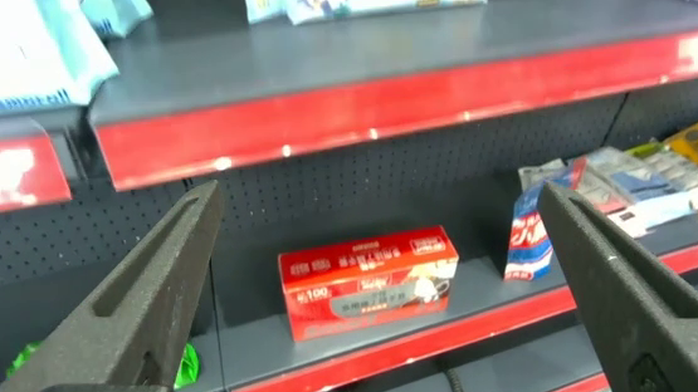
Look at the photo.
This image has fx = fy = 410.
(1) How far does the red box seen at column 369, row 284 sit from the spot at column 9, row 343?
Solution: roughly 574 mm
(2) How far does the spot at column 631, row 49 sit from the spot at column 58, row 226?
Solution: roughly 809 mm
(3) How far does the spot at column 487, row 189 sit from the spot at column 352, row 91?
Solution: roughly 620 mm
(4) How far does the spot at column 223, row 146 sit from the spot at column 512, row 184?
Solution: roughly 709 mm
(5) How far back from the lens is the red box seen at column 369, row 284?
Solution: Its depth is about 549 mm.
(6) How big is the depth gap between the spot at column 512, row 184 and the spot at column 9, row 343?
Solution: Just about 218 mm.
(7) Can you tell how far the spot at column 487, row 189 is from the camera?
Solution: It's about 851 mm away.
(8) What is the depth value of the spot at column 58, row 226?
Solution: It's roughly 679 mm from the lens.
